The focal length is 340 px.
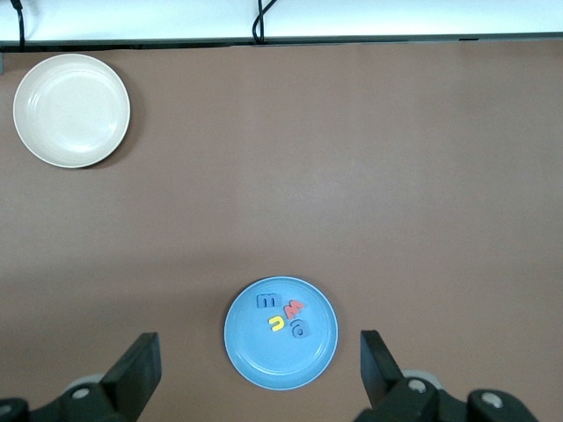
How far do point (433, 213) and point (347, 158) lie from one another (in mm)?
187

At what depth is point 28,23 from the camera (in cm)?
61.1

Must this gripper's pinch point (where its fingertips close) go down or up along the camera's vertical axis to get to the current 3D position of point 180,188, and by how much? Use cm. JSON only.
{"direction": "up", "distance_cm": 10.2}

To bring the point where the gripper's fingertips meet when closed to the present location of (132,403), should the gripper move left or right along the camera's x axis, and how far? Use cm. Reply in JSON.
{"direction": "left", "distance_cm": 4.3}

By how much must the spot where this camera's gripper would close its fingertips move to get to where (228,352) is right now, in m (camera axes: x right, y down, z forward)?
(-0.084, 0.180, 0.418)

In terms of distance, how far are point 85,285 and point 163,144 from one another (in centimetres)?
28.6

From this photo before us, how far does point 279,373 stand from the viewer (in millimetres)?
600

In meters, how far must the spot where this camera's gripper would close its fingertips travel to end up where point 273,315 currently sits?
0.46

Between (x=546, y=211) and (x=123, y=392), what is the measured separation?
0.76 metres

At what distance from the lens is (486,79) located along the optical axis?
0.63 meters

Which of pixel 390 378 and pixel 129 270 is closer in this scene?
pixel 390 378

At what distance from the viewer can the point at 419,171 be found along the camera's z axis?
0.63 metres

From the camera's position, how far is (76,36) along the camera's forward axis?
61.3 centimetres

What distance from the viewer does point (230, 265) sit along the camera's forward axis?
0.61 m

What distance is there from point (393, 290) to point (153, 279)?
43.3cm

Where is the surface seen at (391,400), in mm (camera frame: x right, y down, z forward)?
(32, 55, 98)

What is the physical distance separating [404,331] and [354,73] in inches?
19.03

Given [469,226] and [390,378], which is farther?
[469,226]

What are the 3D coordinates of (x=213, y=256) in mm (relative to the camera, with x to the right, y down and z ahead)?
(-126, 79, 610)

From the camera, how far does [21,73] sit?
23.84 inches

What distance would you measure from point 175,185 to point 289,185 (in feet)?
0.67

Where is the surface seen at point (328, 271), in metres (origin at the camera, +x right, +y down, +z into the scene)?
(0.081, 0.106, 0.616)

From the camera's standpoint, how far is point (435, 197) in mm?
626

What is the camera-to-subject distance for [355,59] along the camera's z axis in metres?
0.63
